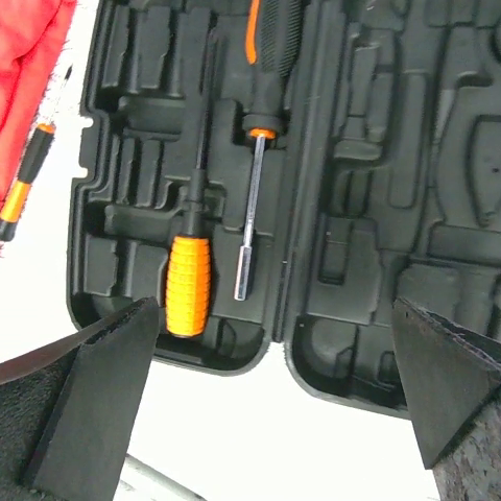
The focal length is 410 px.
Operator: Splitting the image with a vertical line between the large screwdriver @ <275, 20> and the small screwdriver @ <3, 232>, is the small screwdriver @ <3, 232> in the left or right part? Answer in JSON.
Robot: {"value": "left"}
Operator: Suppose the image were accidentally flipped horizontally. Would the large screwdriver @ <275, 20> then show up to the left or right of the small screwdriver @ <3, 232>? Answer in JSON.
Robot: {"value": "left"}
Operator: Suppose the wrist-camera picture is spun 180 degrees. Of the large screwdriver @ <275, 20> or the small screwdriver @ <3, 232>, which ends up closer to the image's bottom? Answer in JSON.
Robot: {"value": "the large screwdriver"}
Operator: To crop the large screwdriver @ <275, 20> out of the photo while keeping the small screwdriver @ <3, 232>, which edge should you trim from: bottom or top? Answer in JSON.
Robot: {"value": "top"}
